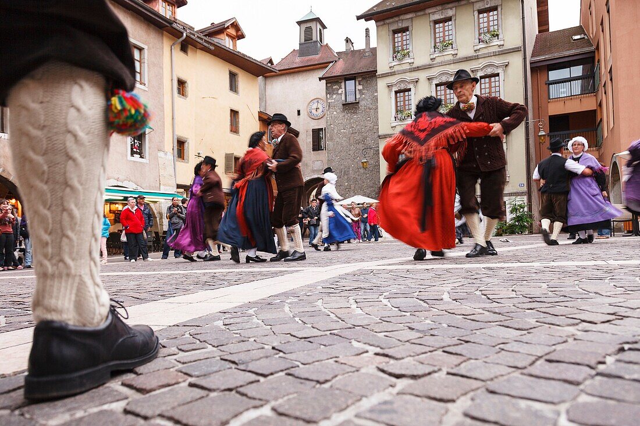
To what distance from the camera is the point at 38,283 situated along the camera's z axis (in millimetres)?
1643

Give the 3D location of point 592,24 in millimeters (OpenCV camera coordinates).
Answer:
(14245, -9872, 28828)

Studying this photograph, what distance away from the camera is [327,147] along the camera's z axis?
117 ft

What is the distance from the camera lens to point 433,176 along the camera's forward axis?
6.00 m

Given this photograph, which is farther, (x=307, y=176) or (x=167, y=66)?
(x=307, y=176)

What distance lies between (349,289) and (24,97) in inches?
100

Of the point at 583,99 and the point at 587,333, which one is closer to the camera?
the point at 587,333

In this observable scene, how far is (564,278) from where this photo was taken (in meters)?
3.73

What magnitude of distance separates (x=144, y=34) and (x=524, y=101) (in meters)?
18.3

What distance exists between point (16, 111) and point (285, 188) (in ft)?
21.8

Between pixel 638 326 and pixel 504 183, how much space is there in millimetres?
4738

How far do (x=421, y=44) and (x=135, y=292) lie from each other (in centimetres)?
2829

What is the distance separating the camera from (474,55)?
28.7m

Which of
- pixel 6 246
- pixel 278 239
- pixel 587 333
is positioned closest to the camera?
pixel 587 333

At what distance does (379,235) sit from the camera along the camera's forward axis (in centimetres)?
2564

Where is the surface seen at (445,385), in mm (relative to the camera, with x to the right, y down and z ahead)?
(342, 470, 1502)

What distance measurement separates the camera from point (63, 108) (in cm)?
158

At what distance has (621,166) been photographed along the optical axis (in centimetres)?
2038

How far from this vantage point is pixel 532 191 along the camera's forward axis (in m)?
27.4

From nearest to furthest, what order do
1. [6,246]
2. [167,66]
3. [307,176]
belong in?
[6,246], [167,66], [307,176]

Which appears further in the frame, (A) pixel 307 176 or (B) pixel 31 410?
(A) pixel 307 176

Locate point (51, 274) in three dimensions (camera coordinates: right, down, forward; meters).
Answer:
(-0.79, 0.18, 1.62)

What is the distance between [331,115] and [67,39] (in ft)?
113
